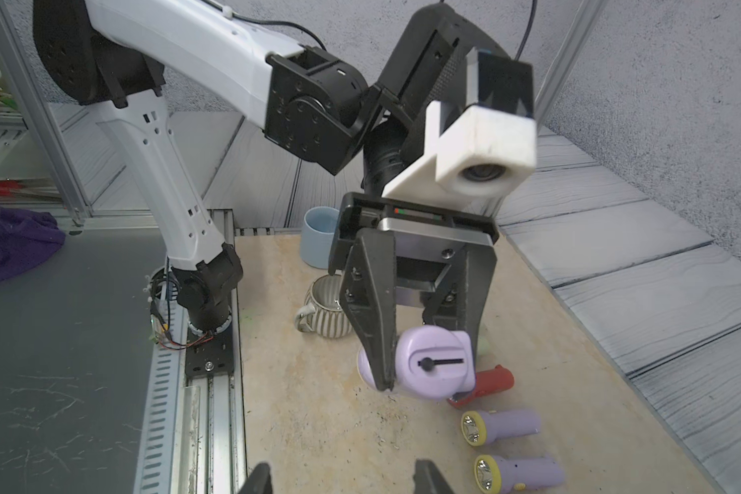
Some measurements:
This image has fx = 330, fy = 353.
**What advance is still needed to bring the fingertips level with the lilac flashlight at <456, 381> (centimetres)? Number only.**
6.1

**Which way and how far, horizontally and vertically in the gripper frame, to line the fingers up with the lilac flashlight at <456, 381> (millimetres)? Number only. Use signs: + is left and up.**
[-51, -25]

